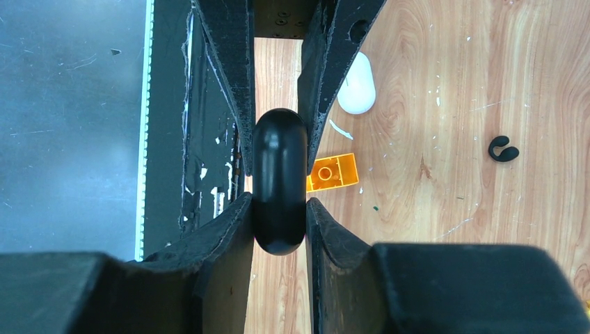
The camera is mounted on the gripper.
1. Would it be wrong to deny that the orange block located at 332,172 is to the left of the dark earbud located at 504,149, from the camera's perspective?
yes
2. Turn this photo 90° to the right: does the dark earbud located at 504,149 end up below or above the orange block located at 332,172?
below
